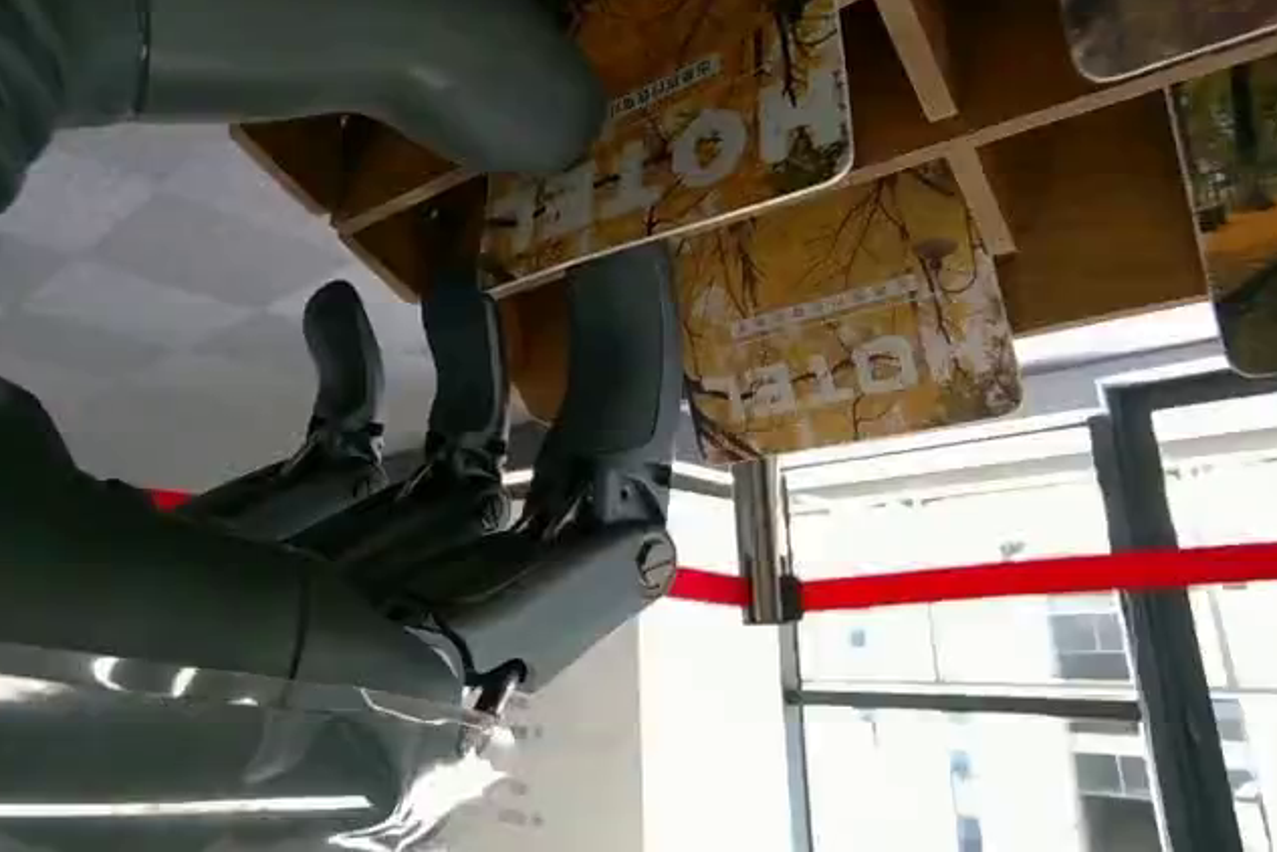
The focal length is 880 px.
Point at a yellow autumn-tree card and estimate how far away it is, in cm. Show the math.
Pixel: (840, 301)
Endpoints: (685, 343), (998, 284)
Span in pixels = √((998 - 685)² + (343 - 284)²) = 319 px
Actual span ≈ 4.4 cm
Distance = focal length · actual span / span in pixels = 880 · 4.4 / 319 = 12.1 cm
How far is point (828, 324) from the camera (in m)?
0.12
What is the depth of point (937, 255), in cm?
11.4
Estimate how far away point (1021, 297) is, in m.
0.11
